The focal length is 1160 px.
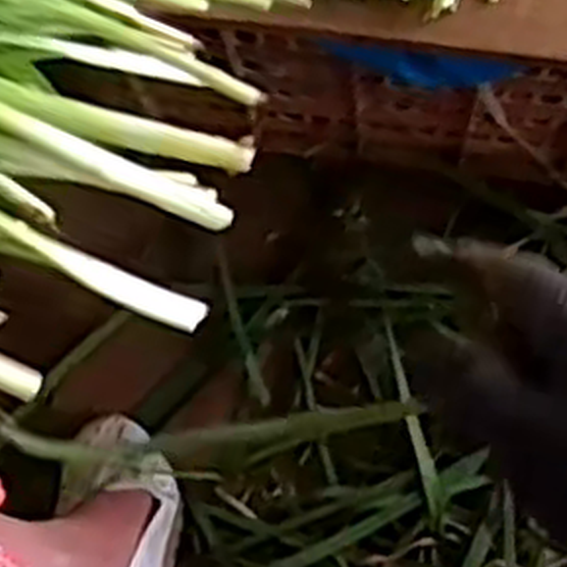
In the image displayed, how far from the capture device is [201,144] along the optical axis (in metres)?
0.324

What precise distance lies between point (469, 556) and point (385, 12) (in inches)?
14.42

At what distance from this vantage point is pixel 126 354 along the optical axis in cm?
82.2

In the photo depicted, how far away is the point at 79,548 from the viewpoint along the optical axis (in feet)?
2.184

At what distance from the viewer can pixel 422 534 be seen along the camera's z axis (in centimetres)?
75.8

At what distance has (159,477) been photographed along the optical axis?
752 mm

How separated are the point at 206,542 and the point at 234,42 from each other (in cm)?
32.7

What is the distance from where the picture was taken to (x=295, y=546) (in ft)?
2.546

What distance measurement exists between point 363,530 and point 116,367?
0.669ft

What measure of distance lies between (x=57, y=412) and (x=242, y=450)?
133 mm

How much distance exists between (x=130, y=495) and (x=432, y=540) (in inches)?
7.63

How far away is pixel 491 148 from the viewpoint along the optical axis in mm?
791

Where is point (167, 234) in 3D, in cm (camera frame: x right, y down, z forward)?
(-8.0, -3.4, 81.4)

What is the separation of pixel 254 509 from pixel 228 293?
0.145 meters

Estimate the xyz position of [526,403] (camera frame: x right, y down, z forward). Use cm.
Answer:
(7.9, 3.9, 37.9)

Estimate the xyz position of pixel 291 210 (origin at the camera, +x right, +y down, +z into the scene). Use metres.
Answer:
(0.006, -0.052, 0.829)

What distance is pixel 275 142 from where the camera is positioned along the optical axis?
81.0 cm

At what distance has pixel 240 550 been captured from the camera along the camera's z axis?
0.783 metres
